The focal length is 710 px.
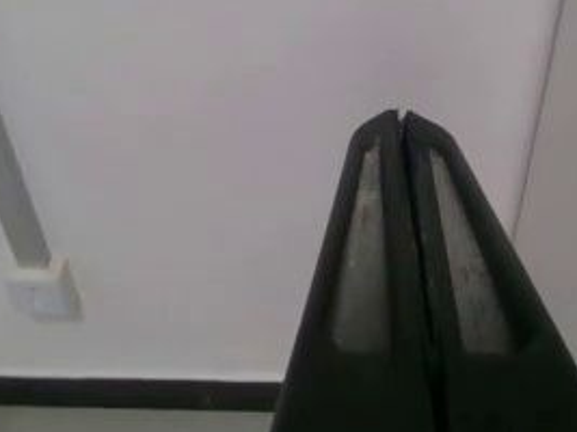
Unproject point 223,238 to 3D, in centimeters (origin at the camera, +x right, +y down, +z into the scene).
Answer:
(-7.3, 2.5, 82.2)

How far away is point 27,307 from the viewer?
0.889 meters

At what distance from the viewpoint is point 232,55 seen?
0.656 m

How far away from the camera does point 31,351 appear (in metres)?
0.996

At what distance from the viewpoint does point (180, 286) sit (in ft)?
2.901

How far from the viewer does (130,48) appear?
660 mm

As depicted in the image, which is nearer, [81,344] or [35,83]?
[35,83]

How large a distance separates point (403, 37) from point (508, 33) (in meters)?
0.096

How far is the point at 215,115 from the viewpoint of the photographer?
0.704 metres

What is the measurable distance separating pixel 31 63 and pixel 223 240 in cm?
28.1

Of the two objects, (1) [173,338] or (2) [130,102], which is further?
(1) [173,338]

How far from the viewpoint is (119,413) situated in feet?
3.477

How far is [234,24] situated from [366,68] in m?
0.128

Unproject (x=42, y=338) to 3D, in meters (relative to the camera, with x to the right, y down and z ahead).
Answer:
(-0.324, 0.160, 0.976)

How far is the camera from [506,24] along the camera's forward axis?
61.0cm

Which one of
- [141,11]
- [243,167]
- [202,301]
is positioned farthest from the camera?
[202,301]

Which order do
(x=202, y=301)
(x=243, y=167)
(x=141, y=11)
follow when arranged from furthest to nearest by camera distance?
(x=202, y=301)
(x=243, y=167)
(x=141, y=11)

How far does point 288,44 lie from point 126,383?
1.918ft

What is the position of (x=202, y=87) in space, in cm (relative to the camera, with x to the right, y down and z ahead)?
(-8.2, -12.4, 68.3)

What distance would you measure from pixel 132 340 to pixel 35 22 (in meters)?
0.465

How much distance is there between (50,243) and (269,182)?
276mm

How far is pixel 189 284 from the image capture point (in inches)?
34.64
